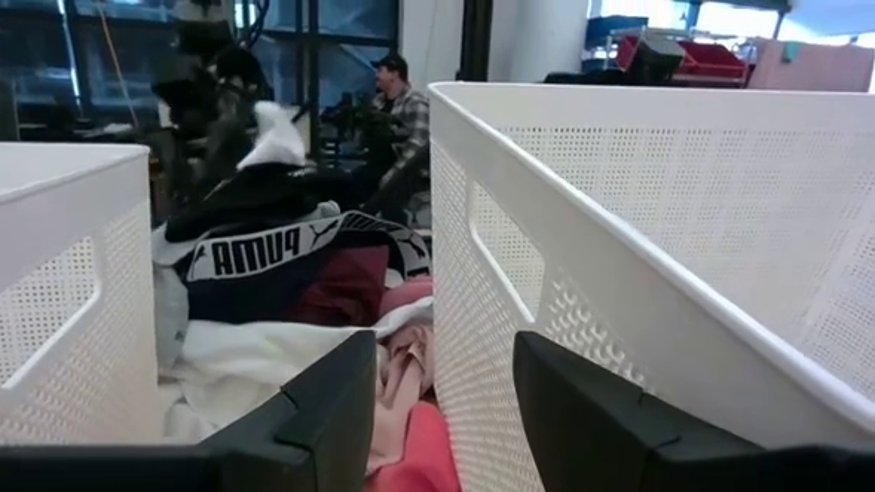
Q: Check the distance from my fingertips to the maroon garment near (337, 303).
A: The distance from the fingertips to the maroon garment near (337, 303) is 30 centimetres.
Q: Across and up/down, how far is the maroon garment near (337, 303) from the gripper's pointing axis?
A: To center the maroon garment near (337, 303) on the tool axis, the gripper moves 7 centimetres left and 11 centimetres down.
